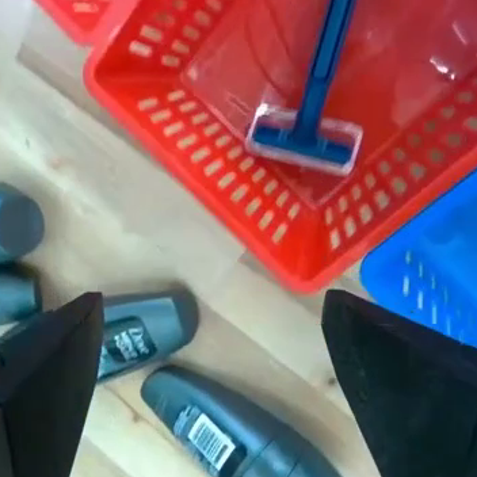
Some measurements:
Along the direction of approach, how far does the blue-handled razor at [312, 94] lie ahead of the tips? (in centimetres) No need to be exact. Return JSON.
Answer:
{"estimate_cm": 8}
